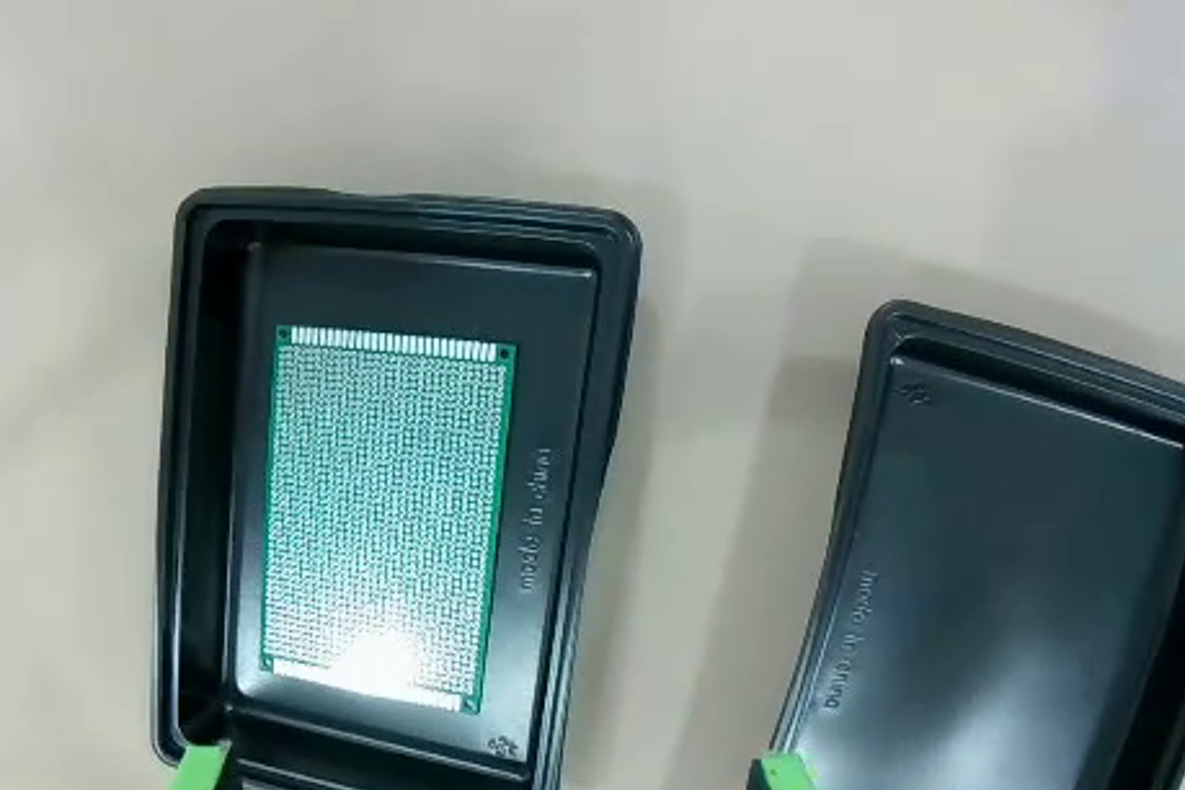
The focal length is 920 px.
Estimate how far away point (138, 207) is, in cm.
29.9
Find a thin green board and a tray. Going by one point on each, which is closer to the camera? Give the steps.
Thin green board: pixel (385, 419), depth ~ 28.8 cm
Tray: pixel (1052, 522), depth ~ 24.3 cm
Comparison: 24.3 < 28.8
Closer to the camera: tray
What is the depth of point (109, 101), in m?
0.295
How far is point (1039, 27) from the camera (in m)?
0.217
